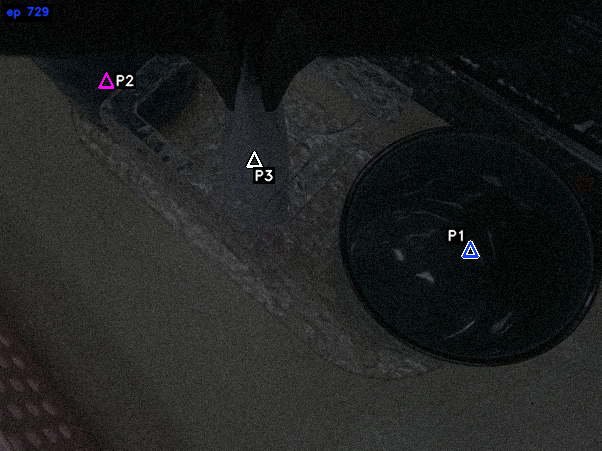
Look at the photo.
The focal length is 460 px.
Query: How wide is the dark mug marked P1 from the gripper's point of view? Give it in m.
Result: 0.088 m.
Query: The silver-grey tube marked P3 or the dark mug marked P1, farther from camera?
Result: The dark mug.
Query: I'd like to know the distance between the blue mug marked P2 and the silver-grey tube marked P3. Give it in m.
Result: 0.115 m.
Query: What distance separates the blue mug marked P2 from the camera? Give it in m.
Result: 0.228 m.
